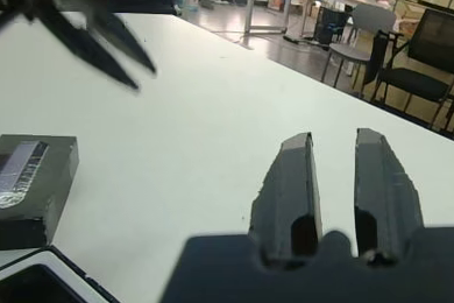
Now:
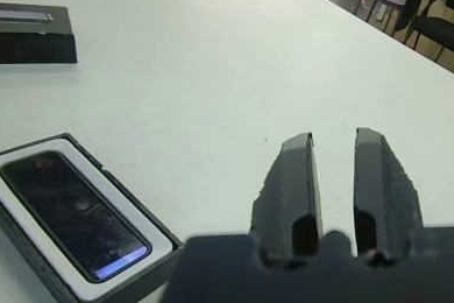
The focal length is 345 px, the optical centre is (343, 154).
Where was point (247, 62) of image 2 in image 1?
[221, 143]
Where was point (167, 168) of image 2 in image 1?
[147, 263]
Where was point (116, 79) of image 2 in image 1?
[95, 180]
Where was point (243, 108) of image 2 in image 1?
[219, 191]
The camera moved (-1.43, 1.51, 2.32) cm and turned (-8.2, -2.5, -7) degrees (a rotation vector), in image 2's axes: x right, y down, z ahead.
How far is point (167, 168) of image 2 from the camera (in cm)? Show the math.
In image 1: (147, 263)
Lens distortion: small
Corrected for the turn = (147, 263) rotated by (8.2, 2.5, 7) degrees = (163, 187)
Shift in y = 187 - 168 = 19 px
Pixels from centre = 187 - 154 = 33 px
Depth = (focal length × move down - pixels from centre × move ahead) / shift = (345 × 1.51 - 33 × 2.32) / 19 = (520.95 - 76.56) / 19 = 444.39 / 19 = 23.4 cm
